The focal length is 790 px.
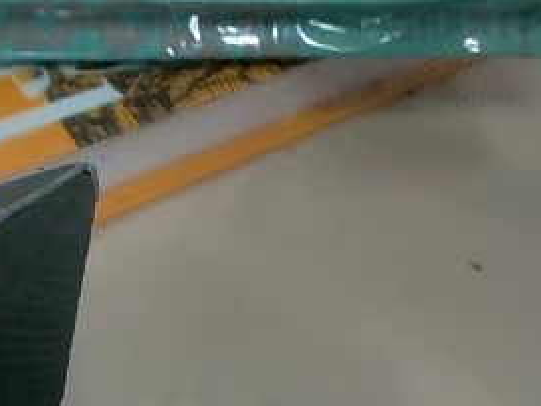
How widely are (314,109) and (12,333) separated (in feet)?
0.561

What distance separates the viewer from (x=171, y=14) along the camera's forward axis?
0.199m

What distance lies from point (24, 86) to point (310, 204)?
83mm

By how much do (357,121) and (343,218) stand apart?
0.131ft

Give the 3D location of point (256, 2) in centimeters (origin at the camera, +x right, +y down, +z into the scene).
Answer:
(-0.4, -5.2, 20.0)

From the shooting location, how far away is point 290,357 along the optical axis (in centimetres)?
18.0

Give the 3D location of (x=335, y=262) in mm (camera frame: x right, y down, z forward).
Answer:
(17, 15, 201)

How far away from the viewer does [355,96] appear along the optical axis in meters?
0.245

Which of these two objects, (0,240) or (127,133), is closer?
(0,240)

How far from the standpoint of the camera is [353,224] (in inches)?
8.27

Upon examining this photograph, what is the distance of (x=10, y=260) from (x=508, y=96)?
21.1cm

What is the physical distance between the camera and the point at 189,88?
0.217 meters

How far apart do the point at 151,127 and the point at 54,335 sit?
0.418 ft

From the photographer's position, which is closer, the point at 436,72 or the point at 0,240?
the point at 0,240

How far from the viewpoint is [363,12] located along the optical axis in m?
0.209

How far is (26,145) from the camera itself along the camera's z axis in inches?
7.77

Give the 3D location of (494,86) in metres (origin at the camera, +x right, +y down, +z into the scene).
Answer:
(0.075, -0.040, 0.259)

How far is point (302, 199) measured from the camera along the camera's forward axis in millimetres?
215

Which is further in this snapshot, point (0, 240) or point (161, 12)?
point (161, 12)

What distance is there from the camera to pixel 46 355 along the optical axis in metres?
0.084

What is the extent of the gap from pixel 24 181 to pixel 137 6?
11.2 centimetres
